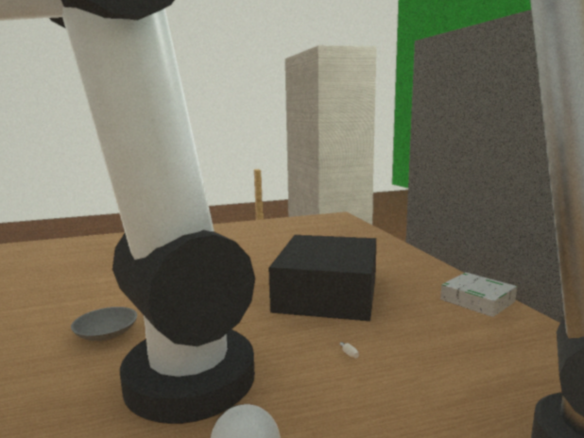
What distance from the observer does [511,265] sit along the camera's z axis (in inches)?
37.40

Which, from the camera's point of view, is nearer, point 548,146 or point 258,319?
point 548,146

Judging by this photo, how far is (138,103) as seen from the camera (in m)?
0.362

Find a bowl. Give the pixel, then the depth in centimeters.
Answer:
(104, 323), 61.7 centimeters

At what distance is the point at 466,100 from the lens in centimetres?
103.9

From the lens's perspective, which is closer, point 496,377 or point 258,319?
point 496,377

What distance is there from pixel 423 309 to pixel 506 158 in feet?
1.529

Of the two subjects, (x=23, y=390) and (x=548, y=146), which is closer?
(x=548, y=146)

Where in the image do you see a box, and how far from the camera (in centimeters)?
(478, 294), 63.7 centimeters

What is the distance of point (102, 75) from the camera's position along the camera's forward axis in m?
0.353

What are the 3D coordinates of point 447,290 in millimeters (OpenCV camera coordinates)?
(234, 107, 668)

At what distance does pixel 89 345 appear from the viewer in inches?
22.30

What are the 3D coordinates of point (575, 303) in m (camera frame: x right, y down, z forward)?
(0.214, 0.064, 0.335)

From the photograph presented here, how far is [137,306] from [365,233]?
0.696 m

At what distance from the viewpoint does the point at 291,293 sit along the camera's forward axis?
24.86 inches

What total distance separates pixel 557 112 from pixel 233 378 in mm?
360

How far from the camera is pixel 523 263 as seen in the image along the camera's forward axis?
3.008 feet

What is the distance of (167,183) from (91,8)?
0.145m

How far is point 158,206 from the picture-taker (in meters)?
0.390
